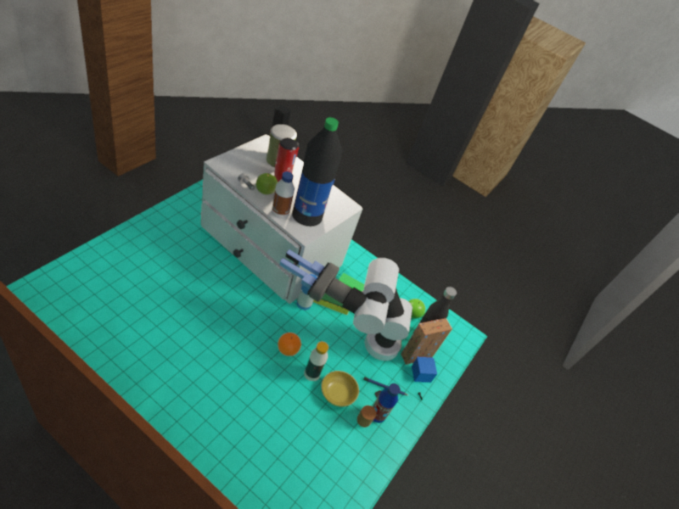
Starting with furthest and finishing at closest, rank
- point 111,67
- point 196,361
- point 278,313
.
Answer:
point 111,67, point 278,313, point 196,361

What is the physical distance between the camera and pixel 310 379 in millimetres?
1399

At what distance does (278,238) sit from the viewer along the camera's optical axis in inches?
55.56

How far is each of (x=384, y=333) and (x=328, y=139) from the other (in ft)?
1.775

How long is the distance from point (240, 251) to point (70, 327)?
0.492 meters

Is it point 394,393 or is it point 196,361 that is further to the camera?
point 196,361

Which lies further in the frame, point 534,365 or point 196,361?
point 534,365

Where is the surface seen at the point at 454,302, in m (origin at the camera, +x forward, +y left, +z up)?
(2.768, -0.609, -0.254)

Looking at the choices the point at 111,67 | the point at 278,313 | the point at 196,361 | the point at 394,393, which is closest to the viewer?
the point at 394,393

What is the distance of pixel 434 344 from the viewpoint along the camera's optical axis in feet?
4.818

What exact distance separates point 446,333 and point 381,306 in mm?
252

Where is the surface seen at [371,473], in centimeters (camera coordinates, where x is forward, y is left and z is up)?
(127.5, -7.8, -53.5)

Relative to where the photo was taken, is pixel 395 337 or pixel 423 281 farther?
pixel 423 281

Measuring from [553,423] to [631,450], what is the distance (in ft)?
1.239

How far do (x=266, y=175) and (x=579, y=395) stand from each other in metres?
1.989

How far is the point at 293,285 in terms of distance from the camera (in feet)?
4.902

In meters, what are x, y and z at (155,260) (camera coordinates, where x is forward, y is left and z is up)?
(1.547, 0.544, -0.016)

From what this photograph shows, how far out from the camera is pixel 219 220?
5.155 feet

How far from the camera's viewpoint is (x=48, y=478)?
1791 mm

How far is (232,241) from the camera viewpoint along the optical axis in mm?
1579

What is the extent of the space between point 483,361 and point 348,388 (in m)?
1.342

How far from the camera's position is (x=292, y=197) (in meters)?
1.373

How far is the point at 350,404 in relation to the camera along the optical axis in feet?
4.446
